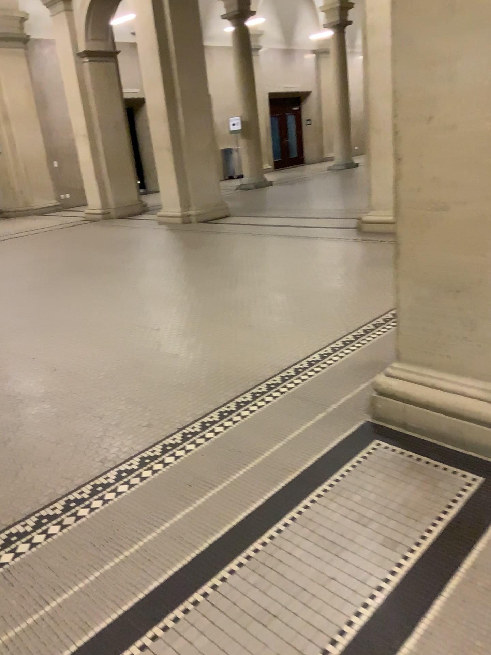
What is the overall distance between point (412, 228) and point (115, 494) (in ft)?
5.42

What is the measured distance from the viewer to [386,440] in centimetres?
242

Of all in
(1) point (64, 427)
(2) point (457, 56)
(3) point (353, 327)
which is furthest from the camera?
(3) point (353, 327)

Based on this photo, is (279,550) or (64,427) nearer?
(279,550)

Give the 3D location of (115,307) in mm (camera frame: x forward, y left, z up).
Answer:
(4801, 1146, 118)

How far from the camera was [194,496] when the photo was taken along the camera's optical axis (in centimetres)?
217

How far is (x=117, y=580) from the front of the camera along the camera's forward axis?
1.79 meters

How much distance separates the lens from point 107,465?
2.44 m

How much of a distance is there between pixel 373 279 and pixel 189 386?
7.59 ft

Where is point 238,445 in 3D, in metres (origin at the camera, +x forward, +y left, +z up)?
(2.50, 0.03, -0.58)

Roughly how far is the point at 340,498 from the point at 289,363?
1.32 meters

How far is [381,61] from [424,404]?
361cm

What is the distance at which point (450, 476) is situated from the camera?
214 cm

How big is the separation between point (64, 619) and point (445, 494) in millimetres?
1387

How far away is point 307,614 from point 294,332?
2.34 metres

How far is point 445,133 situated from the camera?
2.04 m

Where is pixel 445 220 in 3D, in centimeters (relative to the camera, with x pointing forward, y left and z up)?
(214, -79, 40)

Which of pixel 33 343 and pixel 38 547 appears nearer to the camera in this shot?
pixel 38 547

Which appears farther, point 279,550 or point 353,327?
point 353,327

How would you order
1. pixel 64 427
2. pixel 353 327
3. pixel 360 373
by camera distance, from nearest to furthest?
pixel 64 427, pixel 360 373, pixel 353 327

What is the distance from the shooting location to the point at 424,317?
2352 millimetres

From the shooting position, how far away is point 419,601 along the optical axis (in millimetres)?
1589

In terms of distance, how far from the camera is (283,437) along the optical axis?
253 centimetres
